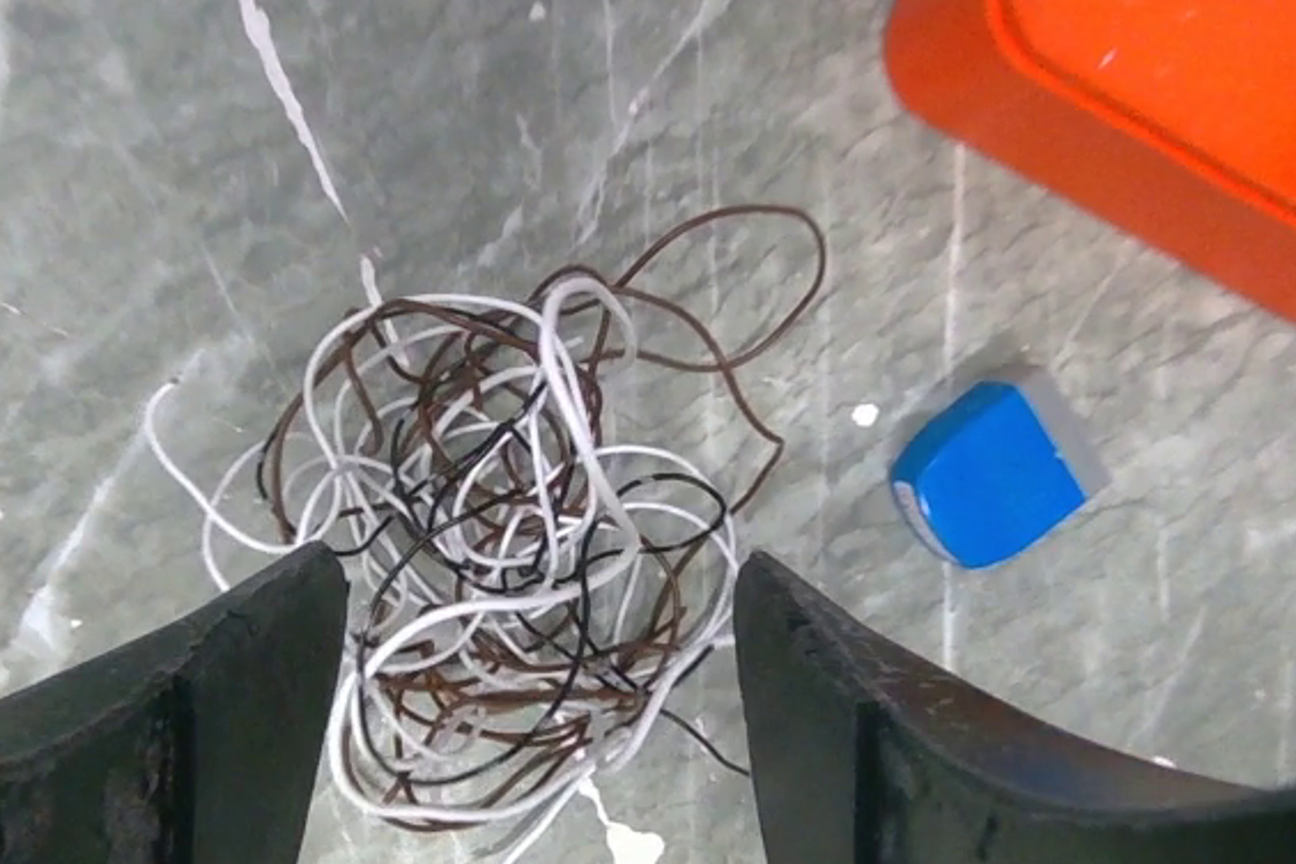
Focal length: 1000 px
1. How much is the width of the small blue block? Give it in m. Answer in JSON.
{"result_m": 0.055}
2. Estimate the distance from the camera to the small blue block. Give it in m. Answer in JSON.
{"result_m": 0.278}
